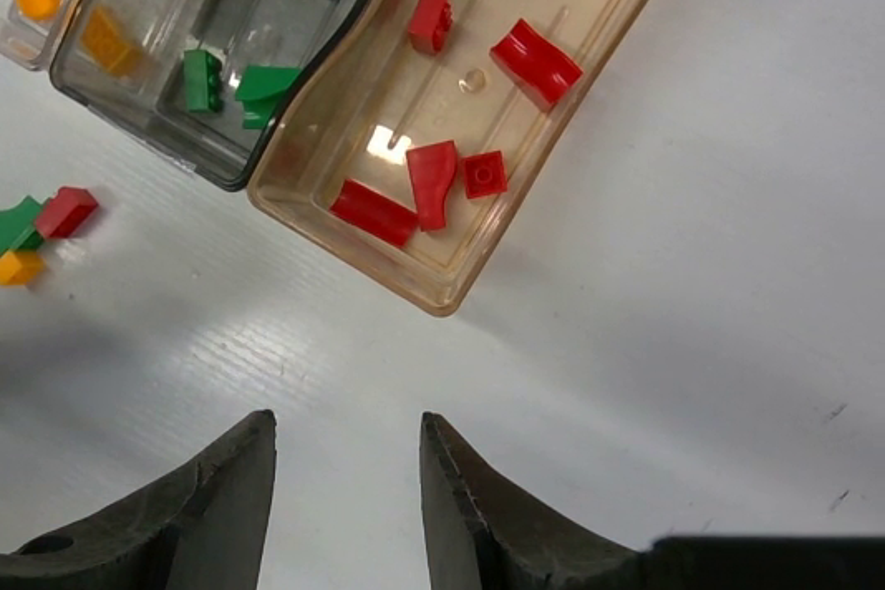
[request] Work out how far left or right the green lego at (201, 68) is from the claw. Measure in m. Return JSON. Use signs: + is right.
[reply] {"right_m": -0.064}
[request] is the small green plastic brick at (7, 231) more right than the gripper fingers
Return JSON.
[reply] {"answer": false}
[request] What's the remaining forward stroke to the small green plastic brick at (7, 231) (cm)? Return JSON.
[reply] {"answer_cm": 14.1}
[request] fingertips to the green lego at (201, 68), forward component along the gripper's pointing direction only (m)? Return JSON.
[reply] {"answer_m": 0.176}
